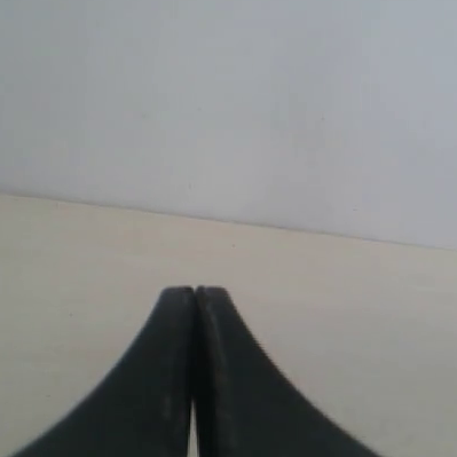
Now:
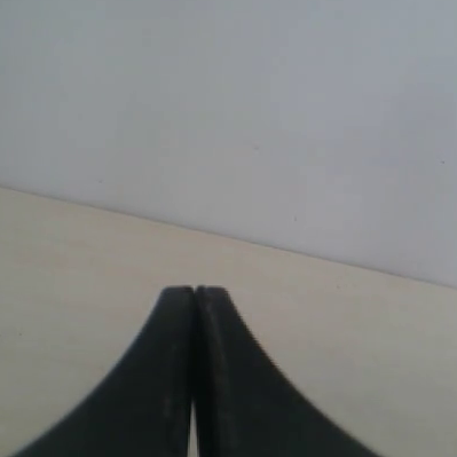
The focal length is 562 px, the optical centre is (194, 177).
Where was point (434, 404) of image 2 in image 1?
[324, 343]
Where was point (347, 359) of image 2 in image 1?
[243, 311]
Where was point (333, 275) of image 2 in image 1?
[229, 233]
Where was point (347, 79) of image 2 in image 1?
[226, 40]
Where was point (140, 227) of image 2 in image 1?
[29, 205]
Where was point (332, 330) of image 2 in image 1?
[229, 286]
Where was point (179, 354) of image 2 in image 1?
on the gripper
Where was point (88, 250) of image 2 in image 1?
out of view
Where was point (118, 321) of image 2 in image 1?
[9, 304]
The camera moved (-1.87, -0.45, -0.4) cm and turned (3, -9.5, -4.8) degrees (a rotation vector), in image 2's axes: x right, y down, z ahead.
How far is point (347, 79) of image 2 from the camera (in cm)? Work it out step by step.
Same point in image 1: (226, 40)
Lens distortion: small
With the camera's turn undone = (226, 40) rotated by (-3, 9.5, 4.8) degrees = (331, 75)
Shift in x = 331 - 347 = -16 px
Pixels from centre = 331 - 194 = 137 px
Depth = (focal length * move right - pixels from centre * move ahead) / shift = (562 * (-1.87) - 137 * (-0.4)) / (-16) = (-1050.94 - (-54.8)) / (-16) = -996.14 / (-16) = 62.3 cm
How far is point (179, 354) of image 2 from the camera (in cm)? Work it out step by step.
Same point in image 1: it moves with the camera, so can't triangulate
Estimated depth: about 8.8 cm
